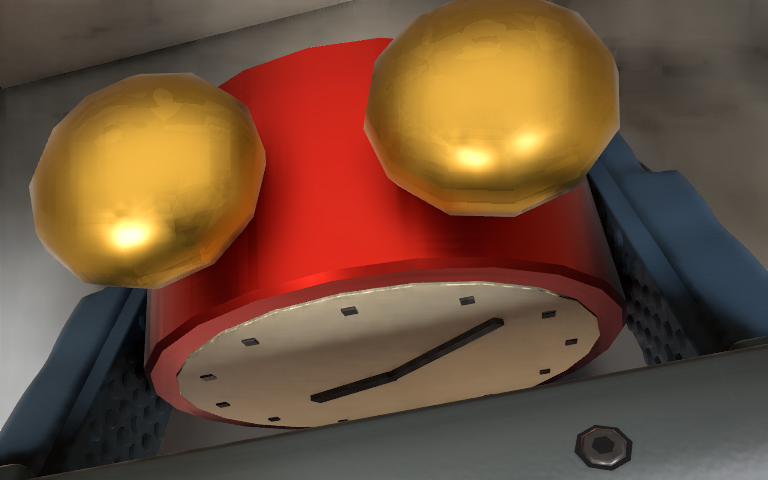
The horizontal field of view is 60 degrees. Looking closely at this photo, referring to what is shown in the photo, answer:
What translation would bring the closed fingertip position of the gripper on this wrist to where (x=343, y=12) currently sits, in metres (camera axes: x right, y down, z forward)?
(-0.014, -0.080, 0.107)

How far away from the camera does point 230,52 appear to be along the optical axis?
0.858 ft

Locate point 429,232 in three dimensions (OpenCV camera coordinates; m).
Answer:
(0.006, -0.001, 0.086)

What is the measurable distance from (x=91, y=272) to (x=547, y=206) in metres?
0.063

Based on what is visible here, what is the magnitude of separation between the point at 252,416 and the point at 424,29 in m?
0.085

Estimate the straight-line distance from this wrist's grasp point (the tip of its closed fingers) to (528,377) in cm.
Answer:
5.1

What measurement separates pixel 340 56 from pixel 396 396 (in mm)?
68

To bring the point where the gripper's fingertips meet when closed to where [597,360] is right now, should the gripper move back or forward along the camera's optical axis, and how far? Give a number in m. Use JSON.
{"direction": "forward", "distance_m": 0.019}

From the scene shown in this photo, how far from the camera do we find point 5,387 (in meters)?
0.214

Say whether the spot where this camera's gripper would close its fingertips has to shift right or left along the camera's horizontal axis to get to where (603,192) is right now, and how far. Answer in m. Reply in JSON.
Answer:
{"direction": "right", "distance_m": 0.040}

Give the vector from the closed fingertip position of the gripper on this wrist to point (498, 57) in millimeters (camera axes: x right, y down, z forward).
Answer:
(15, -13, -74)

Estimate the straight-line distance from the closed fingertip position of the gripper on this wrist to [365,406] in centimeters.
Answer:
4.5

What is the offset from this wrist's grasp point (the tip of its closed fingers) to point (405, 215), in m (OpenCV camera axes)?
(0.004, 0.005, -0.066)

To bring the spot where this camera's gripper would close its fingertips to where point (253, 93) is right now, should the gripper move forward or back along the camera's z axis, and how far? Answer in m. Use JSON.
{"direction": "back", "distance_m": 0.051}

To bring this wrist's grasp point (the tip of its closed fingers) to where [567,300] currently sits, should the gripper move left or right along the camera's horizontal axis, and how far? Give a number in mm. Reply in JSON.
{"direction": "right", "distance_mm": 29}

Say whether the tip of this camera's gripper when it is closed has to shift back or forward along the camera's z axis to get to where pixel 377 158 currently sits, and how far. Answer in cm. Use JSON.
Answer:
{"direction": "back", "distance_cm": 6.1}

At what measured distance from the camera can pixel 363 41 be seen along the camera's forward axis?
10.2cm

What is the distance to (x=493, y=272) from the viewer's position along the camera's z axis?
8.8 cm

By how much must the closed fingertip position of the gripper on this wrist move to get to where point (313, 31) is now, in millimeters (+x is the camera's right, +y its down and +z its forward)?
(-26, -72, 105)

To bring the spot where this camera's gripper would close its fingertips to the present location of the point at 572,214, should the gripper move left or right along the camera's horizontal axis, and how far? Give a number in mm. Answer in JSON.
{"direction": "right", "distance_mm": 30}
